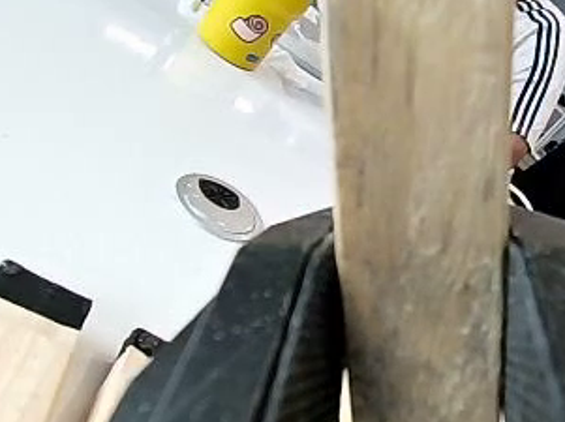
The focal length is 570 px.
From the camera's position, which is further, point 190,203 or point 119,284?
point 190,203

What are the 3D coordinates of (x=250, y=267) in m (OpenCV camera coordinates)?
(-0.004, 0.007, 0.076)

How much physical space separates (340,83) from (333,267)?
0.080 ft

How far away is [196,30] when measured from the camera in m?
0.60

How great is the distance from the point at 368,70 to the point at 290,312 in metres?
0.03

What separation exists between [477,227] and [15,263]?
0.23 metres

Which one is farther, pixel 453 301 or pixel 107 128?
pixel 107 128

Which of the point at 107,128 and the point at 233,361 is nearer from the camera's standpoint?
the point at 233,361

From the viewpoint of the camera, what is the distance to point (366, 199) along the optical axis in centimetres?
7.0

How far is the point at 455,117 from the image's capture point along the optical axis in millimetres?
65

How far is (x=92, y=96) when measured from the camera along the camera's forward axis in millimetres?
395

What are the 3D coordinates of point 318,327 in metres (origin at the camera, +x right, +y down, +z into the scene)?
(0.004, 0.014, 0.070)

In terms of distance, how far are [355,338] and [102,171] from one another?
0.29 meters

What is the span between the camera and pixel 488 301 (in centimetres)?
7.0

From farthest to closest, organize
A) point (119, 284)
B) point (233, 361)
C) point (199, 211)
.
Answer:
point (199, 211) → point (119, 284) → point (233, 361)

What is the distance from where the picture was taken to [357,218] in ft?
0.23

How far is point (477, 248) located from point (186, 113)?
0.40m

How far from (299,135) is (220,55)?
0.393ft

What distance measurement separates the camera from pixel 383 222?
0.07 m

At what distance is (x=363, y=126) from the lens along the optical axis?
68 millimetres

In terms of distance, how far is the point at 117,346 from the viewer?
256 mm

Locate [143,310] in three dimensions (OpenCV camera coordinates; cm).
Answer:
(-6.0, 4.4, 27.9)

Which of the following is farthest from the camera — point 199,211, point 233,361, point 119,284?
point 199,211
